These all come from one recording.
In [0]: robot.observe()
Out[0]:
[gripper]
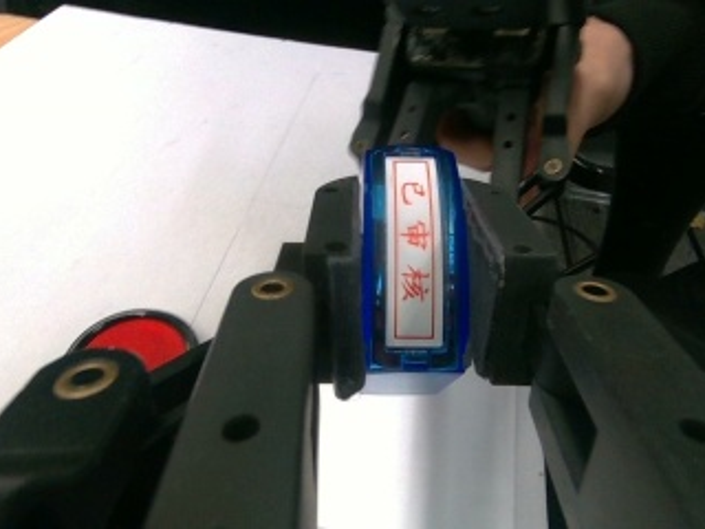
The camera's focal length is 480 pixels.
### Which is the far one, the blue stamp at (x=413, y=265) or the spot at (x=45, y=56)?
spot at (x=45, y=56)

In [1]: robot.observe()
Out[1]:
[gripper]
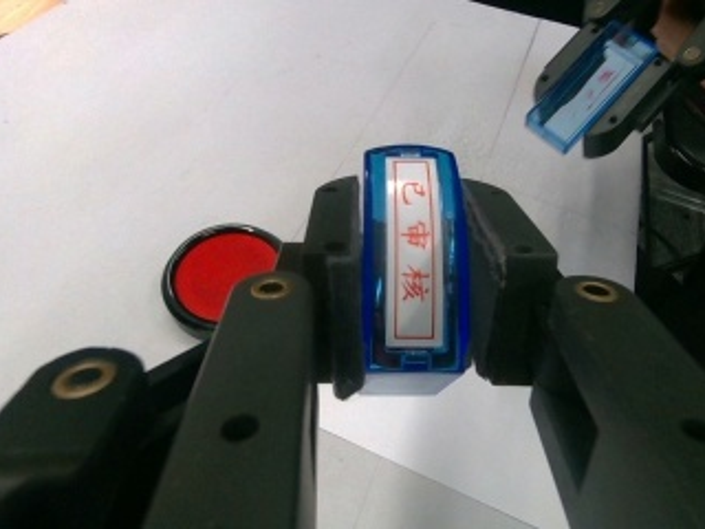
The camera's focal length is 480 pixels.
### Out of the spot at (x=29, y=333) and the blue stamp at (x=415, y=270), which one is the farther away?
spot at (x=29, y=333)

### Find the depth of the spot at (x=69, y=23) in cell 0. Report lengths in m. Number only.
0.508

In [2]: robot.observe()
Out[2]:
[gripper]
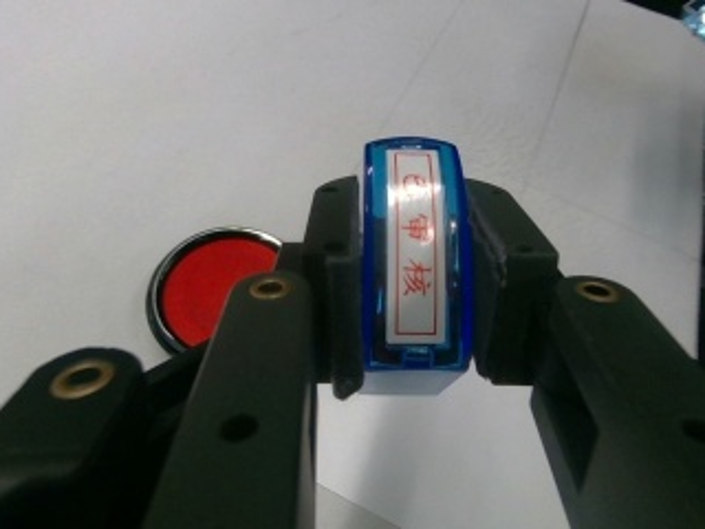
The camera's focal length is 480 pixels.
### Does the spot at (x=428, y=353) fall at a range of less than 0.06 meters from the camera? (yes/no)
No

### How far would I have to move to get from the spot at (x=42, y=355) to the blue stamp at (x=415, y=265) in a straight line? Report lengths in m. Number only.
0.176

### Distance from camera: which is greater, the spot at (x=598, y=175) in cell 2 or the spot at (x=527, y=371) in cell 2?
spot at (x=598, y=175) in cell 2

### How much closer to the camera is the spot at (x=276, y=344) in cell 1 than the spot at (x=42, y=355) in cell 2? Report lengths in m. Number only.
0.131

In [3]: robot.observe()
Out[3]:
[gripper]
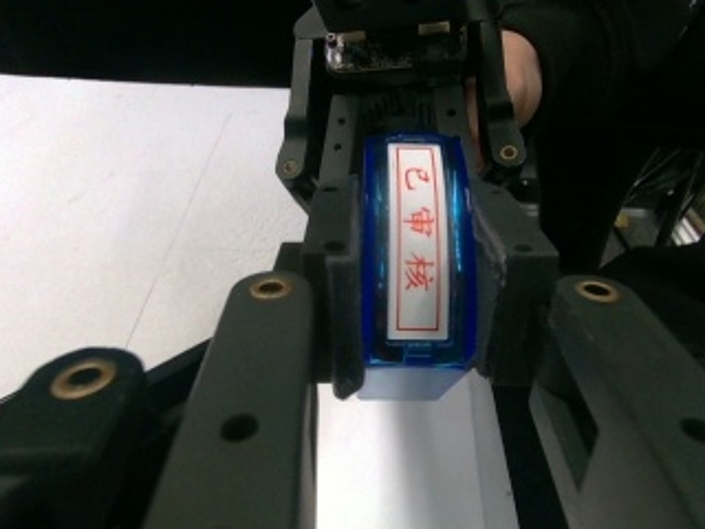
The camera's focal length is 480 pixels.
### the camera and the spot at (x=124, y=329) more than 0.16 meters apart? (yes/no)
Yes

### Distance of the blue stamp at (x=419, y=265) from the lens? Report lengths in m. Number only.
0.098

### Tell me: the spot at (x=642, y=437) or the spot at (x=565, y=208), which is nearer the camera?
spot at (x=642, y=437)

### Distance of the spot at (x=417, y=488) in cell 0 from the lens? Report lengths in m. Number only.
0.224

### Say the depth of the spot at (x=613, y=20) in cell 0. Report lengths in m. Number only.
0.224

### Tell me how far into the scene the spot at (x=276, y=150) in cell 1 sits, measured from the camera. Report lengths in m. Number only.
0.329

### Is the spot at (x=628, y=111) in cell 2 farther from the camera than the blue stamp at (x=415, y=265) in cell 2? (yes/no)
Yes

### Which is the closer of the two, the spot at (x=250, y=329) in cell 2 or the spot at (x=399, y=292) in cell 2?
spot at (x=250, y=329) in cell 2

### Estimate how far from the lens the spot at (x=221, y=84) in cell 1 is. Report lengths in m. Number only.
0.368

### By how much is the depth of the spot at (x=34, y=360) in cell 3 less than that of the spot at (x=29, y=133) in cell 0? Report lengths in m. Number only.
0.127

